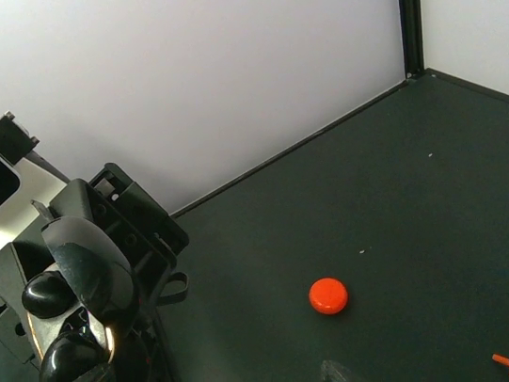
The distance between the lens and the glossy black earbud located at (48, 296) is 128 millimetres.
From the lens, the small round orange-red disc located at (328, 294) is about 534 millimetres away.
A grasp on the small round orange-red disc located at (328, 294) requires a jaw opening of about 45 millimetres.
